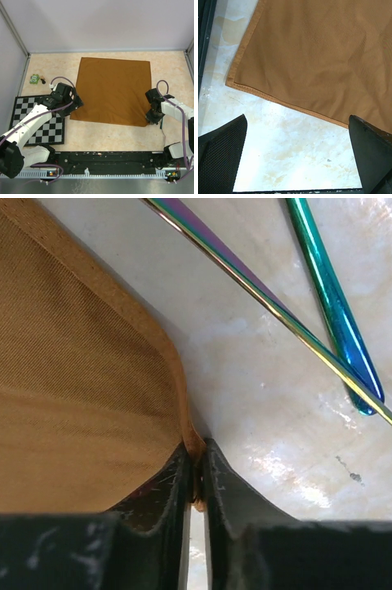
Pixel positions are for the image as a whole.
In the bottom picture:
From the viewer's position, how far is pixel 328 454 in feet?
0.498

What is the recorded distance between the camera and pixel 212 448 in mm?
127

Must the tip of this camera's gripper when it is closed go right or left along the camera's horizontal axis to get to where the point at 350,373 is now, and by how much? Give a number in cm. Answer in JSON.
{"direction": "right", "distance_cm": 5.4}

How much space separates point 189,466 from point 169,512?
35mm

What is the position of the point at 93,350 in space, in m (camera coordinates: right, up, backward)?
(-0.035, 0.014, -0.120)

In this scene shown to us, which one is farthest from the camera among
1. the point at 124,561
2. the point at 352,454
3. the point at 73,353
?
the point at 352,454

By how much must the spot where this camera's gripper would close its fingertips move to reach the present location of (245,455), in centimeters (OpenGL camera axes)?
(2.1, -0.5, -0.5)

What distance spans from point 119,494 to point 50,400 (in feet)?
0.192

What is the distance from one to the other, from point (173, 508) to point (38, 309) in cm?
7.6

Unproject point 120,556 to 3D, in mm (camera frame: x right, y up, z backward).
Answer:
(-7, -15, -33)

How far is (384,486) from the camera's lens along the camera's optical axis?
16.4 centimetres

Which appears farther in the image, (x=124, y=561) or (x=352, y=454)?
(x=352, y=454)

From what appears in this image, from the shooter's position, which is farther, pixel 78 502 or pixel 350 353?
pixel 78 502

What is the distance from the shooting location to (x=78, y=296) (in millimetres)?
109

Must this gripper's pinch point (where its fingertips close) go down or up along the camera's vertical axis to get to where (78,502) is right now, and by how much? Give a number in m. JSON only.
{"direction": "down", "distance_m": 0.031}

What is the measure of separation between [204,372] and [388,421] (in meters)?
0.074

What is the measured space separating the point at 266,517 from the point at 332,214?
0.269ft

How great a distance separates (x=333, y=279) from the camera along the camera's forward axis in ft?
0.341

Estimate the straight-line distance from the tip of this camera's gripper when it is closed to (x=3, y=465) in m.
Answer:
0.086

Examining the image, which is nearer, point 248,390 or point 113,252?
point 113,252

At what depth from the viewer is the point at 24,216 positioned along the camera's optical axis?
0.320 ft

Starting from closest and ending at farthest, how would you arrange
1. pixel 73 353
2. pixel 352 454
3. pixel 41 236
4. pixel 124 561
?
pixel 124 561
pixel 41 236
pixel 73 353
pixel 352 454

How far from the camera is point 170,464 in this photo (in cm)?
11.1

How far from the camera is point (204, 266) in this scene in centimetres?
10.6

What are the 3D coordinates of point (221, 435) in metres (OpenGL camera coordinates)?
(0.011, -0.017, -0.146)

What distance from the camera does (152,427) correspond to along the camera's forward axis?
0.141m

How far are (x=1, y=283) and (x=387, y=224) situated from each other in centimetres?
11.4
